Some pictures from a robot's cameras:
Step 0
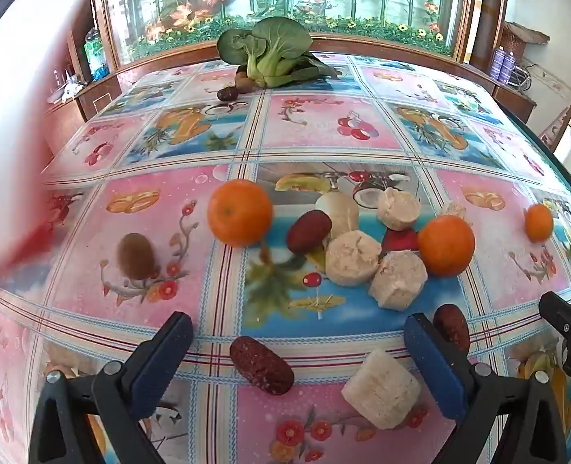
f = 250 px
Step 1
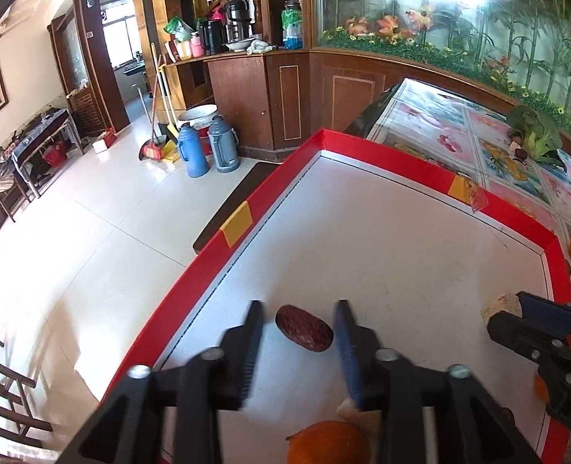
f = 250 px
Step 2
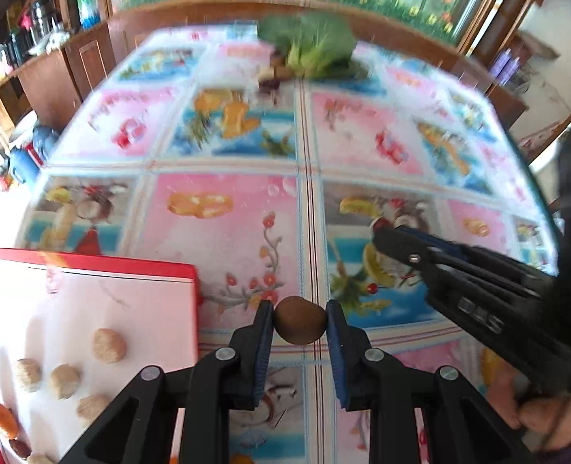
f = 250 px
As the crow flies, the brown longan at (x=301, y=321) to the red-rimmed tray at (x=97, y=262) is 12.7 cm.
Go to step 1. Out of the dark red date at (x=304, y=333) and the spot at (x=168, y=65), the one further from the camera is the spot at (x=168, y=65).
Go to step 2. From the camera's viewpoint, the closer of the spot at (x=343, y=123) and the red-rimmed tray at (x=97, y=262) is the red-rimmed tray at (x=97, y=262).
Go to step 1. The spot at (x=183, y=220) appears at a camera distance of 125.0 cm.
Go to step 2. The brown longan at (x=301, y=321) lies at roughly 10.4 cm from the camera.
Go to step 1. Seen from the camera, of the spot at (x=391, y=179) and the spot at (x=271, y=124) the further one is the spot at (x=271, y=124).
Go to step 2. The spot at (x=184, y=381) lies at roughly 6.2 cm from the camera.
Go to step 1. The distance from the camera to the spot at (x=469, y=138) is 28.5 cm.
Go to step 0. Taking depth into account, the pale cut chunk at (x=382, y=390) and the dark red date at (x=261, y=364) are 4.4 cm apart.
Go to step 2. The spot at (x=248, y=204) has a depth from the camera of 18.7 cm.
